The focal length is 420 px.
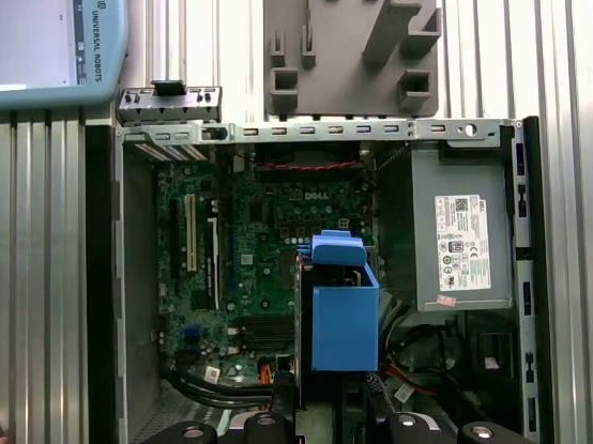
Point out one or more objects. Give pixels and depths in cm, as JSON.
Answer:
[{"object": "white sticker", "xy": [461, 239], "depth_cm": 34.2}, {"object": "motherboard", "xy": [232, 257], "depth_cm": 47.4}]

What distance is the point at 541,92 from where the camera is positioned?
1.662ft

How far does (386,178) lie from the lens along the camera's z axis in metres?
0.43

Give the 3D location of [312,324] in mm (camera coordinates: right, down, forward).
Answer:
(5, 32, 132)

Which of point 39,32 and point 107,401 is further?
point 39,32

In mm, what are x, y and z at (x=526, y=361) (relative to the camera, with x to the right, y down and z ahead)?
(182, 110, 329)

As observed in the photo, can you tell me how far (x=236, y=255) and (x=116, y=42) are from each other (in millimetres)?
271

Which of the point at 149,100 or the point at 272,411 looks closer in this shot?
the point at 272,411

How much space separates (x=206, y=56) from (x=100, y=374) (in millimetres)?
365

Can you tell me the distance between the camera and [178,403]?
17.87 inches

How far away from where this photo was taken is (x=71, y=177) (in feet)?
1.64

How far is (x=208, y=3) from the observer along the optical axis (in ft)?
1.66

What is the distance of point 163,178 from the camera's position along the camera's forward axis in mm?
481

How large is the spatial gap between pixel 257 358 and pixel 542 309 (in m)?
0.29

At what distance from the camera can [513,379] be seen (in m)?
0.35

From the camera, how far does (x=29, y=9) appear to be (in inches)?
18.83

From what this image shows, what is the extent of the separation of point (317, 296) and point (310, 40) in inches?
16.74

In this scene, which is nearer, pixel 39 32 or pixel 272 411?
pixel 272 411
